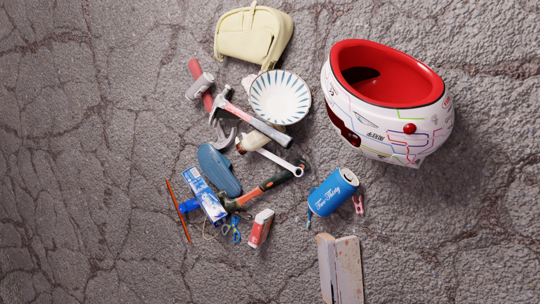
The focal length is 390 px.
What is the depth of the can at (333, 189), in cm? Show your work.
Edge pixels: (312, 212), (353, 172)
Actual size ≈ 16.0 cm
Size in the image = √((353 − 312)² + (212 − 172)²) = 57 px
Depth = focal length × actual size ÷ size in the image = 390 × 16.0 ÷ 57 = 109.5 cm
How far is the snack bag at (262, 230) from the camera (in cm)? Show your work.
Edge pixels: (267, 208), (254, 248)
Actual size ≈ 13.6 cm
Size in the image = √((267 − 254)² + (248 − 208)²) = 42 px
Depth = focal length × actual size ÷ size in the image = 390 × 13.6 ÷ 42 = 126.3 cm
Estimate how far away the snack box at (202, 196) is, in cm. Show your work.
Edge pixels: (187, 168), (223, 223)
Actual size ≈ 22.5 cm
Size in the image = √((223 − 187)² + (223 − 168)²) = 66 px
Depth = focal length × actual size ÷ size in the image = 390 × 22.5 ÷ 66 = 133.0 cm
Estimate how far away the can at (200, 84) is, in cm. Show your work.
Edge pixels: (211, 74), (188, 99)
Actual size ≈ 11.2 cm
Size in the image = √((211 − 188)² + (99 − 74)²) = 34 px
Depth = focal length × actual size ÷ size in the image = 390 × 11.2 ÷ 34 = 128.5 cm
